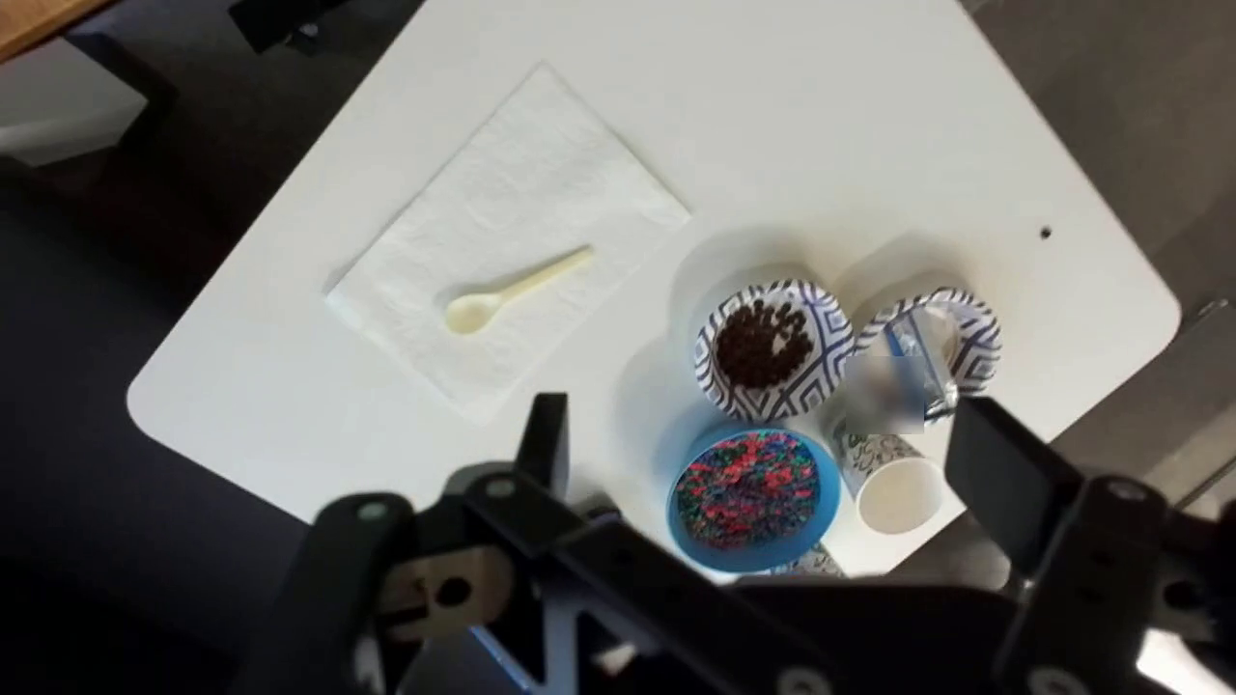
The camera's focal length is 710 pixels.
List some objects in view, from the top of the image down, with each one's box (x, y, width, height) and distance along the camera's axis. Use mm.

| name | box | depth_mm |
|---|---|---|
| white paper napkin | [326, 66, 363, 355] | 597 |
| cream plastic spoon | [445, 246, 149, 88] | 639 |
| patterned paper bowl | [694, 280, 161, 142] | 658 |
| patterned paper bowl | [855, 288, 147, 109] | 709 |
| brown beans | [716, 300, 97, 88] | 667 |
| paper cup | [829, 422, 117, 113] | 657 |
| blue bowl | [666, 423, 174, 149] | 733 |
| paper cup | [770, 542, 76, 36] | 720 |

